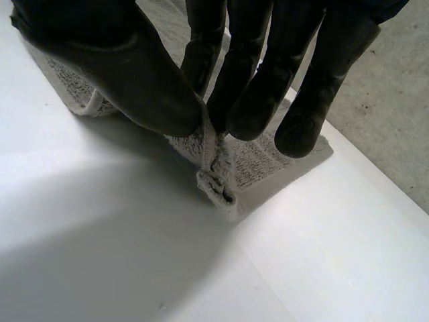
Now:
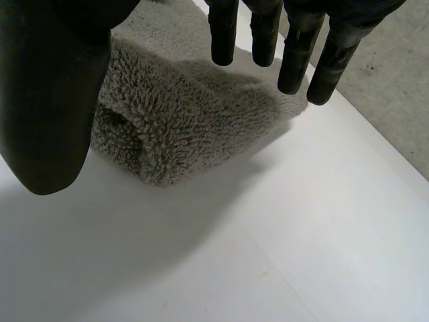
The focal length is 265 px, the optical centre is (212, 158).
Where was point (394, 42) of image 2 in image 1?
[385, 84]
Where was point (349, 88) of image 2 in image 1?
[346, 126]
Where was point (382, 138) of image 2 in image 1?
[380, 173]
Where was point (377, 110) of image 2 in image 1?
[374, 146]
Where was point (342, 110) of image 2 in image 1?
[339, 145]
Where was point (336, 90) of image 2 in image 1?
[333, 126]
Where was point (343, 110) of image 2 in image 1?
[341, 145]
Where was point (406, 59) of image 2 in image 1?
[397, 99]
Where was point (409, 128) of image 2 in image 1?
[406, 163]
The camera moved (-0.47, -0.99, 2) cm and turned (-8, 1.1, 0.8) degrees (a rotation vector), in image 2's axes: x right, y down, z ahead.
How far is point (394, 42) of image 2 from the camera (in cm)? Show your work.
Match in image 1: (385, 84)
Lens distortion: small
Without the rotation = (385, 84) rotated by (8, -1.1, -0.8) degrees = (385, 41)
Disparity in x = 385 - 394 = -9 px, too small to triangulate
Depth ≈ 51.8 cm
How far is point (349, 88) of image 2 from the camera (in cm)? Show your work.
Match in image 1: (346, 126)
Lens distortion: small
Without the rotation = (346, 126) rotated by (8, -1.1, -0.8) degrees = (343, 86)
Disparity in x = 343 - 349 = -6 px, too small to triangulate
Depth ≈ 58.4 cm
